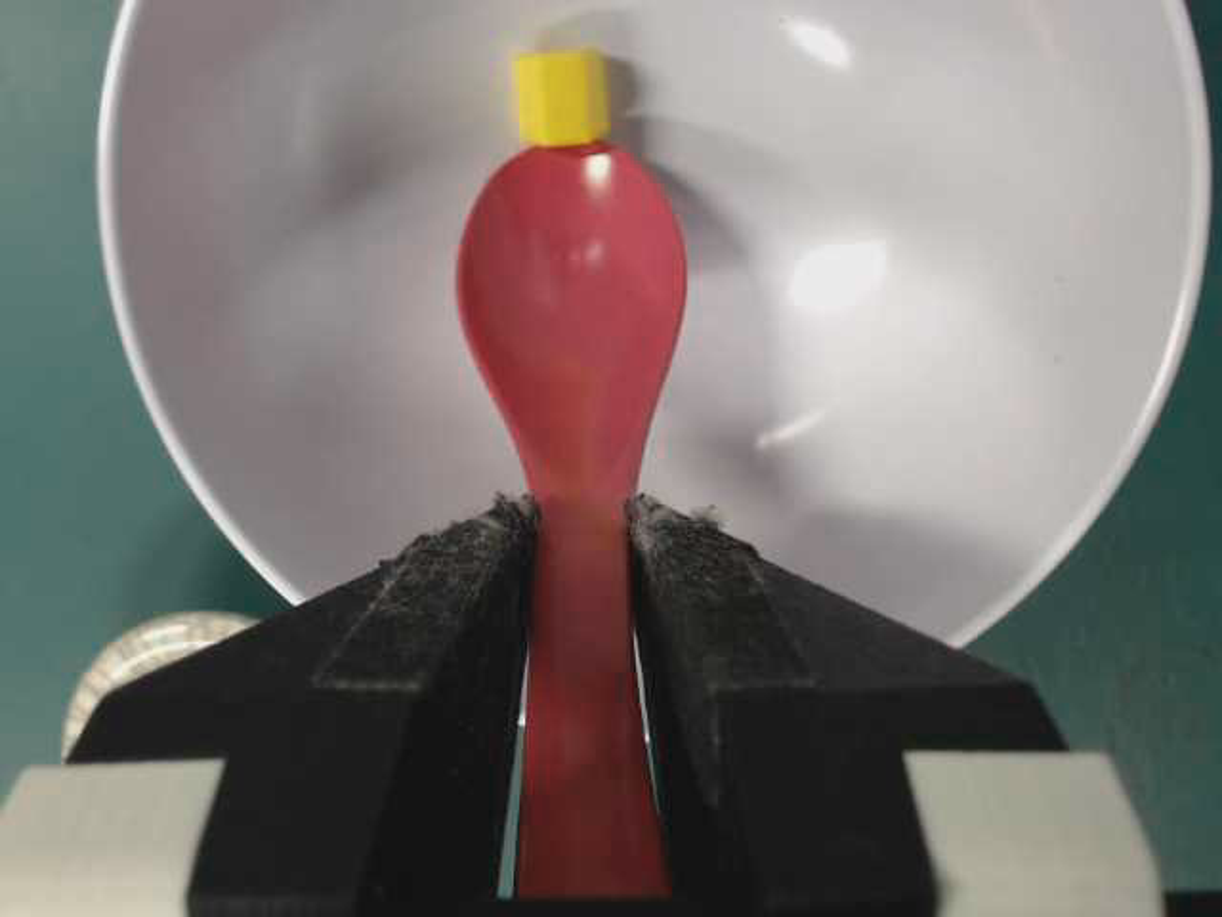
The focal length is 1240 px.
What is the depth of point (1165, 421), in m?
0.247
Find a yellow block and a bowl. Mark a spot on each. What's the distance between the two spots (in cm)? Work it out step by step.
Yellow block: pixel (564, 98), depth ≈ 20.3 cm
Bowl: pixel (993, 383), depth ≈ 20.6 cm
Gap in the image plane ≈ 8.5 cm
Depth gap = 20.6 - 20.3 = 0.3 cm
Straight-line distance = √(gap in the image plane² + depth gap²) = √(8.5² + 0.3²) = 8.5 cm
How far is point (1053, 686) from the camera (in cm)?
25.7
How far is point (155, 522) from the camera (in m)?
0.264
